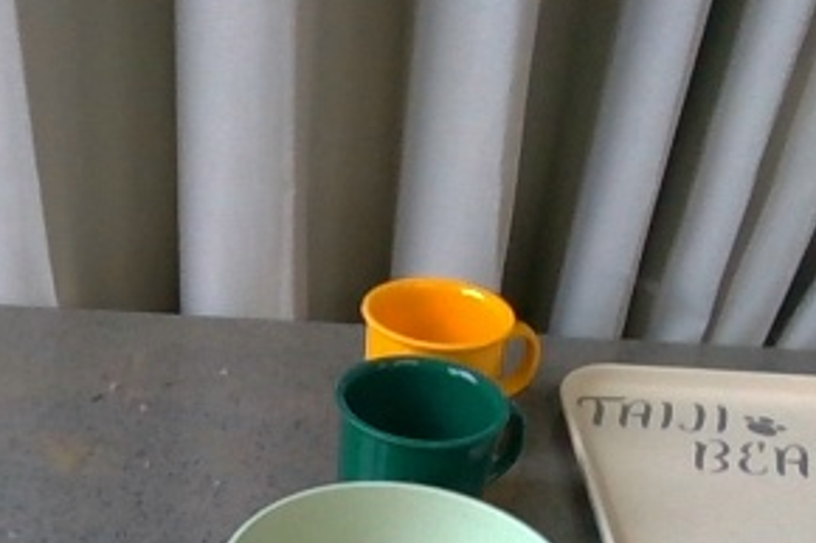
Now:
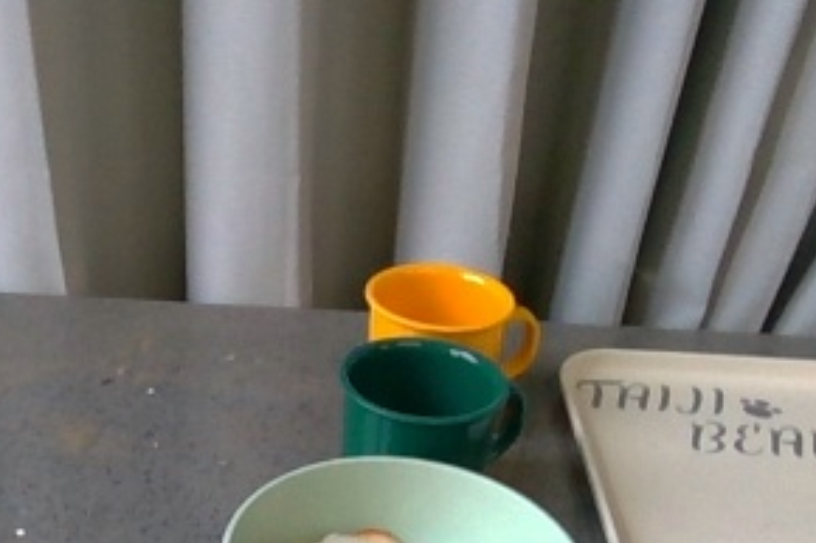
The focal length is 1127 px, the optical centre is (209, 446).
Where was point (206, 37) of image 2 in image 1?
[200, 46]
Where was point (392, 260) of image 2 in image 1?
[389, 273]
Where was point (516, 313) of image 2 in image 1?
[515, 329]
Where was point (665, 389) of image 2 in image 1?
[667, 406]
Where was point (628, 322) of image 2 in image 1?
[630, 334]
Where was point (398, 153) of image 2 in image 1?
[395, 163]
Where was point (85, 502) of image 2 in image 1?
[75, 524]
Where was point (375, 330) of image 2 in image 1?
[372, 348]
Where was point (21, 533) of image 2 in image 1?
out of view
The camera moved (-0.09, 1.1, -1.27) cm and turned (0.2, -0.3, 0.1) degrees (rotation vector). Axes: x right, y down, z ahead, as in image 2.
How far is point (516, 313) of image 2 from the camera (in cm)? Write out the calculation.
Same point in image 1: (515, 329)
Lens distortion: small
With the camera's turn undone = (515, 329) rotated by (-0.2, 0.3, -0.1) degrees = (521, 332)
Shift in y = 332 − 313 = 19 px
Pixels from centre = 332 − 446 = -114 px
Depth = (focal length × move down − pixels from centre × move ahead) ÷ shift = (1127 × 1.1 − (-114) × (-1.27)) ÷ 19 = (1239.7 − 144.78) ÷ 19 = 1094.92 ÷ 19 = 57.6 cm
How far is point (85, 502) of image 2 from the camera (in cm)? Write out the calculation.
Same point in image 1: (75, 524)
Lens distortion: small
With the camera's turn undone = (75, 524) rotated by (-0.2, 0.3, -0.1) degrees = (81, 528)
Shift in y = 528 − 502 = 26 px
Pixels from centre = 528 − 446 = 82 px
Depth = (focal length × move down − pixels from centre × move ahead) ÷ shift = (1127 × 1.1 − 82 × (-1.27)) ÷ 26 = (1239.7 − (-104.14)) ÷ 26 = 1343.84 ÷ 26 = 51.7 cm
